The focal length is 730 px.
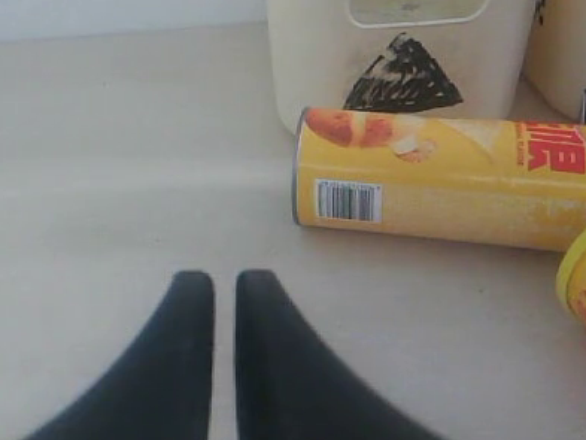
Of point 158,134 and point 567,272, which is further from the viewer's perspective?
point 158,134

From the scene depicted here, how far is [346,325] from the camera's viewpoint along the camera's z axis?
15.04 inches

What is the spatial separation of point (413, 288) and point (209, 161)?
0.173 metres

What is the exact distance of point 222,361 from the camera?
0.399 ft

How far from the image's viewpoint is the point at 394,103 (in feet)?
1.552

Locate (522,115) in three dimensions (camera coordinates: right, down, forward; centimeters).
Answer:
(16.3, -7.5, 53.9)

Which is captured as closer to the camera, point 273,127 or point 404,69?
point 404,69

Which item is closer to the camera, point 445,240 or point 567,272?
point 567,272

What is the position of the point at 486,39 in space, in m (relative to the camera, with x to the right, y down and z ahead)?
(0.117, -0.110, 0.450)

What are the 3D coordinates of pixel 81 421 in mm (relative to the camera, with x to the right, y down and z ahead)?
(-21, 20, 73)

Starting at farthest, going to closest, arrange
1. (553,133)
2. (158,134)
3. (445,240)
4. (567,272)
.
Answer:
(158,134)
(445,240)
(553,133)
(567,272)

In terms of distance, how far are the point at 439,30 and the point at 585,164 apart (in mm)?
123

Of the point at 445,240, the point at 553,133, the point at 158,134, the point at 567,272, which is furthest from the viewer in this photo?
the point at 158,134

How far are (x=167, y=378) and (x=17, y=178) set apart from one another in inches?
17.59

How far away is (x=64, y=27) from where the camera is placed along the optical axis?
660mm

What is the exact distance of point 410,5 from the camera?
63.9 cm

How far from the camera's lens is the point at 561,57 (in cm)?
51.2

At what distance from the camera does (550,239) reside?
15.24 inches

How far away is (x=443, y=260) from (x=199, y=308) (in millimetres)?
330

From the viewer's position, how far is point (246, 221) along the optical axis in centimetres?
44.8

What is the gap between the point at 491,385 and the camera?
353 millimetres

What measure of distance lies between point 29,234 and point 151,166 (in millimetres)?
97
